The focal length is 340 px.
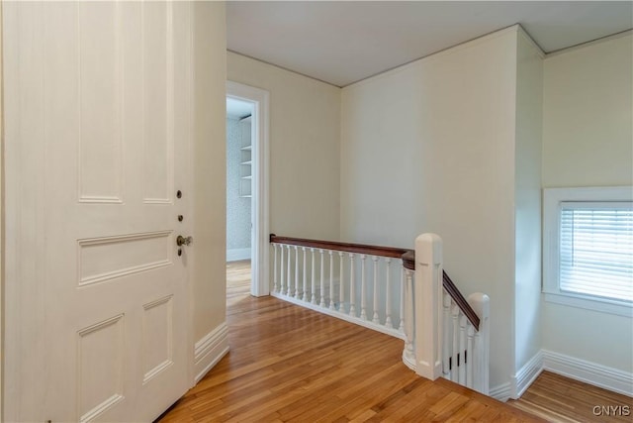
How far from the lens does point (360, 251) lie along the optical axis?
305 centimetres

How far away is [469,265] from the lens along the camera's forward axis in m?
3.32

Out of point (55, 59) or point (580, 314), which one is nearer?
point (55, 59)

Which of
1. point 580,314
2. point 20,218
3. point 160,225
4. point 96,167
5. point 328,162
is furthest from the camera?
point 328,162

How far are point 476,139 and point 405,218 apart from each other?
1.13m

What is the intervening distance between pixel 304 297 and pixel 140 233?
2.28 metres

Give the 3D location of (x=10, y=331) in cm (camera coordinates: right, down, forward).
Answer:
(-96, 38, 106)

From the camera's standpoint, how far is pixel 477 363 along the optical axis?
2678mm

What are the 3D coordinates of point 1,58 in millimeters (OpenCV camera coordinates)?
(-969, -469, 1039)

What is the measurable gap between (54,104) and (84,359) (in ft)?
3.14

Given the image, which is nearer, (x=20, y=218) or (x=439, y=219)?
(x=20, y=218)

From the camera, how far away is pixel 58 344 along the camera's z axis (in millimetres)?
1208

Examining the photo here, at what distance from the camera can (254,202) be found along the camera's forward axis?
382cm

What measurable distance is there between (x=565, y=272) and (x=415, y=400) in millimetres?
2599

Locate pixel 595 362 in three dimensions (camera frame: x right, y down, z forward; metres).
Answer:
(2.69, 1.45, 3.26)

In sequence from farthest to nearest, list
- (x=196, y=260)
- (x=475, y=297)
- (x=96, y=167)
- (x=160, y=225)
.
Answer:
1. (x=475, y=297)
2. (x=196, y=260)
3. (x=160, y=225)
4. (x=96, y=167)

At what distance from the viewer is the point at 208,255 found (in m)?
2.16

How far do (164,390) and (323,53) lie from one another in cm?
330

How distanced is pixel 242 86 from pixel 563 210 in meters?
3.56

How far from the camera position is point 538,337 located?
138 inches

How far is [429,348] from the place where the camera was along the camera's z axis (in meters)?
2.08

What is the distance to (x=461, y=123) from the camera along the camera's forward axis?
338cm

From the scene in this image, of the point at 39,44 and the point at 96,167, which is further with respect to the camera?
the point at 96,167
